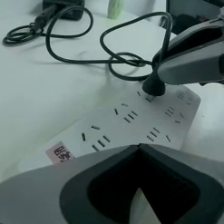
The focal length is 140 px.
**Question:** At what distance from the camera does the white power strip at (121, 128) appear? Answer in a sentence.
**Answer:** Relative to the camera, the white power strip at (121, 128) sits at a depth of 14.8 centimeters.

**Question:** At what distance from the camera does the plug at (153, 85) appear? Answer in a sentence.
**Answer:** Relative to the camera, the plug at (153, 85) sits at a depth of 15.0 centimeters.

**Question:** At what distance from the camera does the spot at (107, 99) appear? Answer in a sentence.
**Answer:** Relative to the camera, the spot at (107, 99) sits at a depth of 20.3 centimeters.

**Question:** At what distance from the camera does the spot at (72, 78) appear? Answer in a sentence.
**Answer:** Relative to the camera, the spot at (72, 78) sits at a depth of 21.7 centimeters.

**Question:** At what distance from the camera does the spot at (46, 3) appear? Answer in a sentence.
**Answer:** Relative to the camera, the spot at (46, 3) sits at a depth of 31.1 centimeters.

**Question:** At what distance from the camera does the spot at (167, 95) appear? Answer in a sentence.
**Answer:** Relative to the camera, the spot at (167, 95) sits at a depth of 17.9 centimeters.

